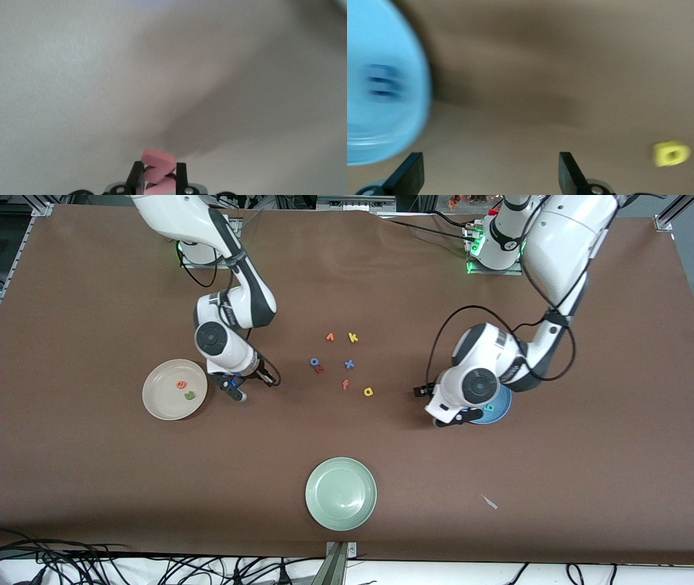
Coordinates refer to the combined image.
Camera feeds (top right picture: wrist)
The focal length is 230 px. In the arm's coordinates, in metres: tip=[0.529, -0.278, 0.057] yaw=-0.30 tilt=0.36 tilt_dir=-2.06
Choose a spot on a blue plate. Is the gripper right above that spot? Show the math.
Blue plate: at (350, 14)
Spot straight below the gripper: (499, 108)
Offset right in the picture ≈ -0.117 m
Offset up in the picture ≈ 0.090 m
Picture right, in the arm's axes = (cos(yaw), sin(yaw)) = (cos(-0.30), sin(-0.30)) = (0.955, -0.296)
Picture up, in the arm's axes = (-sin(yaw), cos(yaw)) = (0.296, 0.955)
Move = offset right × picture right + offset up × picture up = -0.117 × (0.955, -0.296) + 0.090 × (0.296, 0.955) = (-0.085, 0.121) m
Goal = tip + move = (0.529, -0.278) + (-0.085, 0.121) = (0.444, -0.157) m
Length of the move = √((-0.085)² + 0.121²) = 0.148 m
Lined up (within 0.02 m)? 0.148 ≥ 0.02, so no
